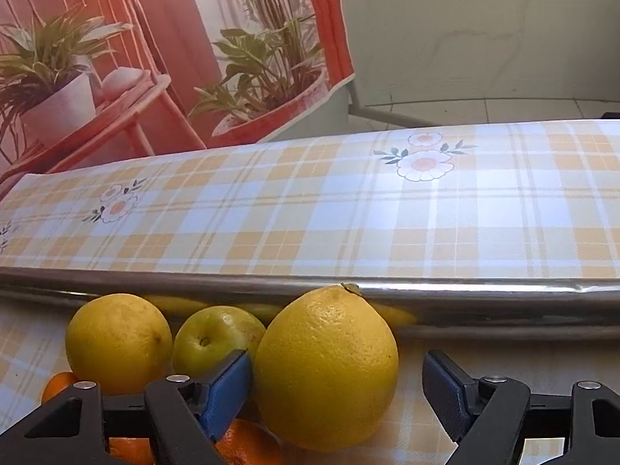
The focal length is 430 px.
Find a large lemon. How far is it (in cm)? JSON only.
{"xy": [327, 360], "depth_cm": 12.5}
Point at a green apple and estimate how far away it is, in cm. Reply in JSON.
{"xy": [218, 329], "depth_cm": 17.4}
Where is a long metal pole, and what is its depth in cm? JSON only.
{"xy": [486, 308], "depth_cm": 17.1}
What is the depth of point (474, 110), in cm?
118.4
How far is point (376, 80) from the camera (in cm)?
121.6
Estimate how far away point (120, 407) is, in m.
0.082
